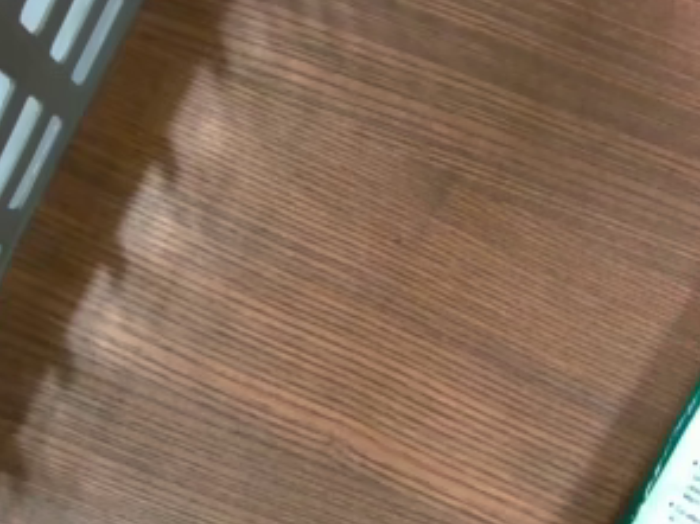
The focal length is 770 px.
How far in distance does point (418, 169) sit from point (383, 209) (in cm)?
1.8

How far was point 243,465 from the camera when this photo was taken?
248 millimetres

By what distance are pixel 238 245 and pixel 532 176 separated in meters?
0.099

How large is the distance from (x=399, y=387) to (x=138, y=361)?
0.280 ft

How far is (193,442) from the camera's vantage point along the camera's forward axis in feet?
0.814

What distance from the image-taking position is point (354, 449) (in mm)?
249

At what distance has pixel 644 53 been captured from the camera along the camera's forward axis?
25.8cm

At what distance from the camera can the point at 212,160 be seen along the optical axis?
0.831ft

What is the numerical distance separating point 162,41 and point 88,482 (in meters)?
0.145

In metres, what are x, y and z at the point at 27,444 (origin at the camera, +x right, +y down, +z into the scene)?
(-0.105, 0.059, 0.247)

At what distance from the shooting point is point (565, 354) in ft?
0.828

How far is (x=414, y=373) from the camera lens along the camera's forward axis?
251mm

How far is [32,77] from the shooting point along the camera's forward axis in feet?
0.632

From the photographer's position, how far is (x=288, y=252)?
9.93 inches

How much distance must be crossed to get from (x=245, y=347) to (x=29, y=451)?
78 millimetres

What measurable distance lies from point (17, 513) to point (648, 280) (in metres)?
0.221

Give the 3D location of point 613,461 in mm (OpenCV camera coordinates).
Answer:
(87, 66, 251)

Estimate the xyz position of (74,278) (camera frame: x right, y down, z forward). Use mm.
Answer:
(-89, 6, 250)
